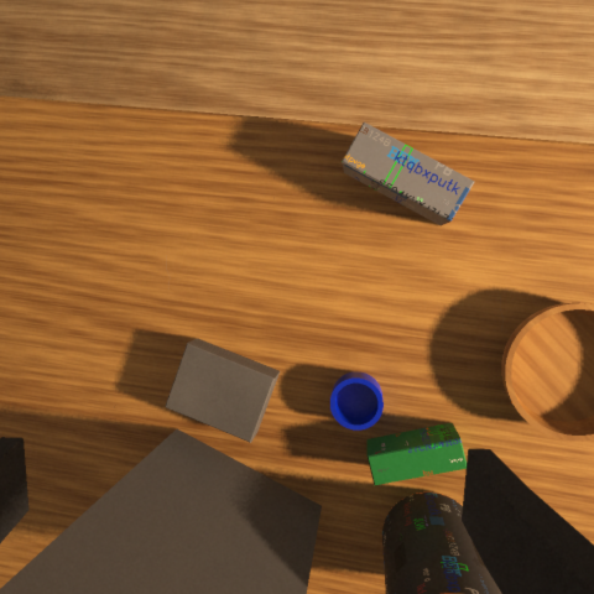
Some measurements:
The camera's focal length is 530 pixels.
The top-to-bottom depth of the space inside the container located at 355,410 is 1.6 cm.
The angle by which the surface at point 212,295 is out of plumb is 90°.
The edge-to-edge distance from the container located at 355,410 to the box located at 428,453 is 1.4 cm.
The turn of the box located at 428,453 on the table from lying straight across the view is 14°.
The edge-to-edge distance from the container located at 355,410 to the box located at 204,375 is 4.0 cm.
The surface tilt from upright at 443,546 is 0°.
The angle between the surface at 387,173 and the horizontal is 0°.
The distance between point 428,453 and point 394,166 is 18.3 cm.
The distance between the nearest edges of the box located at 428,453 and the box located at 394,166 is 13.7 cm.
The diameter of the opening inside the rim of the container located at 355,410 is 2.9 cm.
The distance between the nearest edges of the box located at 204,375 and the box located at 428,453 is 7.5 cm.
